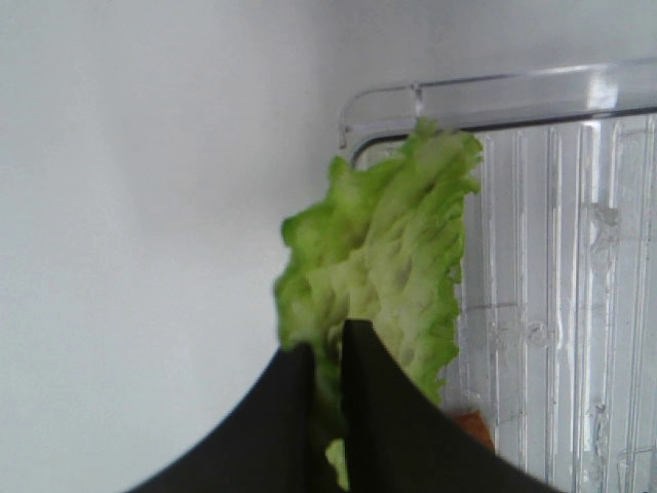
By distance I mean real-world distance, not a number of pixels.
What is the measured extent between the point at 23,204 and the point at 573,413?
222 mm

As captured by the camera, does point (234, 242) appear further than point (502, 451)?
No

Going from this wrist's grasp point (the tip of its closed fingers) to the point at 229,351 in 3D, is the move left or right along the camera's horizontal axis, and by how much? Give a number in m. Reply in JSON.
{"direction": "left", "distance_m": 0.037}

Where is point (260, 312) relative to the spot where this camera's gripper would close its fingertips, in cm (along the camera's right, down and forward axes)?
(-2.5, 0.2, 7.1)

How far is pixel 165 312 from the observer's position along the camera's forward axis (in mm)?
191

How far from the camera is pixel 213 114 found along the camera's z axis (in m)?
0.17

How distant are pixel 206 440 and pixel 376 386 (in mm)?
30

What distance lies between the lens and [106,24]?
166 mm

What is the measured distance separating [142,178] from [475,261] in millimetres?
124

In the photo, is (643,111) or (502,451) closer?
(643,111)

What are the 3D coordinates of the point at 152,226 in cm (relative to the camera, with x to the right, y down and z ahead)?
(-6.3, 0.1, 18.3)

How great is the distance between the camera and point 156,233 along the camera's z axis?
0.18 m

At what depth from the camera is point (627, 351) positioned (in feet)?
0.64

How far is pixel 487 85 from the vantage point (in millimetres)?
171

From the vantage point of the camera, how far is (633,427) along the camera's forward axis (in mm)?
205

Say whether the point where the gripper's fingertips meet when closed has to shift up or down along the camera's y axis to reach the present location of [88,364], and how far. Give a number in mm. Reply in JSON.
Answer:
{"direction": "down", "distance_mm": 22}

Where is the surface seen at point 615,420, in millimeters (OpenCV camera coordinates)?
(115, 78, 204)

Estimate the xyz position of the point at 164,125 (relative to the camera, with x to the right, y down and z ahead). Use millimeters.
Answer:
(-55, -34, 174)

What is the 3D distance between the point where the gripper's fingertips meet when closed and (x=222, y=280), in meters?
0.08

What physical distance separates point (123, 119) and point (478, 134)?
12.2 centimetres

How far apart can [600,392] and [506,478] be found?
0.550ft

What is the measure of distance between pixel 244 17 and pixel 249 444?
0.14m

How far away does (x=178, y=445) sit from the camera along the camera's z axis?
0.21 m

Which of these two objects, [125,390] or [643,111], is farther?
[125,390]

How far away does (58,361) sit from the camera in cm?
19.6
